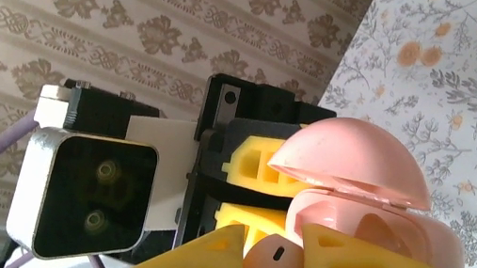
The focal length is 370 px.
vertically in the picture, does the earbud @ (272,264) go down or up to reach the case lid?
up

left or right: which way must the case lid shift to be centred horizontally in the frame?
left

